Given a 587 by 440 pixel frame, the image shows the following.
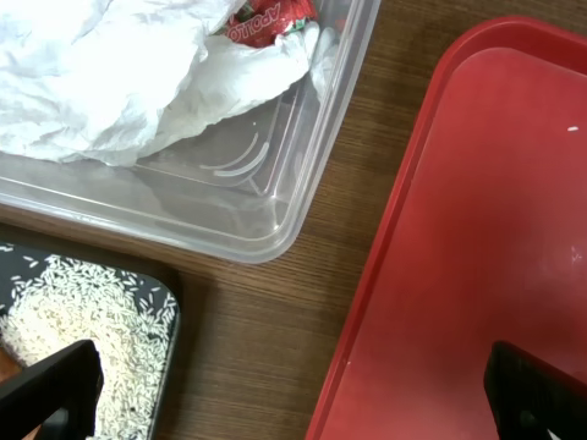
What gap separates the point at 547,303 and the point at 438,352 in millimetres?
85

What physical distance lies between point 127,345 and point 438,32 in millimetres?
285

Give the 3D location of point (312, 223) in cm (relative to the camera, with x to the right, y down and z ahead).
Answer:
(1.3, 0.2, 26.2)

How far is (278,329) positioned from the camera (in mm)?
277

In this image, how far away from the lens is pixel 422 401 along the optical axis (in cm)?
29.1

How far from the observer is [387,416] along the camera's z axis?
29.2 centimetres

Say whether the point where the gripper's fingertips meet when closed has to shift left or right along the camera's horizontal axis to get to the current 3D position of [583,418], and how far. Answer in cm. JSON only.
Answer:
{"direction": "right", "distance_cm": 4.7}

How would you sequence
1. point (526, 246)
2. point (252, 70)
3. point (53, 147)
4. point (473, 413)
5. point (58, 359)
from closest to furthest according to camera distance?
1. point (58, 359)
2. point (53, 147)
3. point (252, 70)
4. point (526, 246)
5. point (473, 413)

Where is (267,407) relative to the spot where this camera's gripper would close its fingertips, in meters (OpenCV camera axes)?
(-0.019, 0.103, 0.194)

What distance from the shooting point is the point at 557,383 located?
0.232ft

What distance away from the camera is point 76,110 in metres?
0.18

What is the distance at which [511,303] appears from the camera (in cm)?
27.8

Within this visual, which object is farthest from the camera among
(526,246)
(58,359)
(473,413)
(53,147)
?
(473,413)

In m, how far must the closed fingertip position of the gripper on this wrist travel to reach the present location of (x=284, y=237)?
0.07

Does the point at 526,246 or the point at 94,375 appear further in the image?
the point at 526,246

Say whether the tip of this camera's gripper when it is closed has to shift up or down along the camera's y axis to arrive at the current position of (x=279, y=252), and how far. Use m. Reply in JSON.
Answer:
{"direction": "up", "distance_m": 0.021}

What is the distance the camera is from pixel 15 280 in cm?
25.6

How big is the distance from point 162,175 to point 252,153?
58 mm

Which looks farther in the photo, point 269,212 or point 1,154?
point 269,212

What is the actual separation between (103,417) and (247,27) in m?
0.28

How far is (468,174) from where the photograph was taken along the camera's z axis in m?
0.26

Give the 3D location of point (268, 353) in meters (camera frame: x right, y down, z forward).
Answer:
(-0.018, 0.095, 0.280)

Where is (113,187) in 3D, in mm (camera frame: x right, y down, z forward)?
(-100, -18, 220)

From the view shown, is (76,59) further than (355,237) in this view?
No

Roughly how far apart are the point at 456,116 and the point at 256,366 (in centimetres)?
21.5

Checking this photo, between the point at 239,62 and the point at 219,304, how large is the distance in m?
0.15

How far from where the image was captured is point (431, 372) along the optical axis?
11.26 inches
